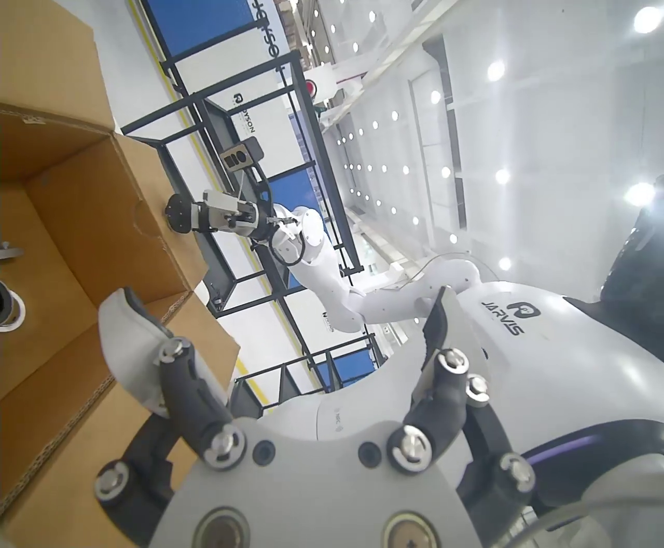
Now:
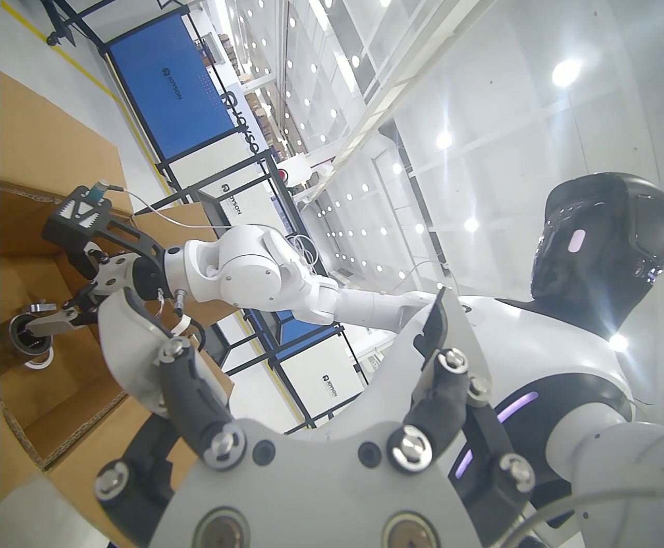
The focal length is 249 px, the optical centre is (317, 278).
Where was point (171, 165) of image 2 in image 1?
[177, 64]
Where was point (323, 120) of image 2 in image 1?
[359, 24]
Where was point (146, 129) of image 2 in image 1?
[148, 18]
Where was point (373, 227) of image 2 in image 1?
[395, 164]
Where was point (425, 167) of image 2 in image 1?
[467, 100]
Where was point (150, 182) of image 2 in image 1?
[154, 84]
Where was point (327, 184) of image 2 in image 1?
[352, 106]
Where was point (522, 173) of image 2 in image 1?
[575, 126]
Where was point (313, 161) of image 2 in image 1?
[340, 75]
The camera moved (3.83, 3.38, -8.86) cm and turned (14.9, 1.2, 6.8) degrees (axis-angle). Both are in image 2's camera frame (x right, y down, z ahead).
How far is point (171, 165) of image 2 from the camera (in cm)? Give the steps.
Same point in image 1: (177, 64)
Lens distortion: too large to triangulate
Depth ~ 279.1 cm
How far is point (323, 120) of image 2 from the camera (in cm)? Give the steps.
Same point in image 1: (359, 24)
Lens distortion: too large to triangulate
Depth ~ 656.6 cm
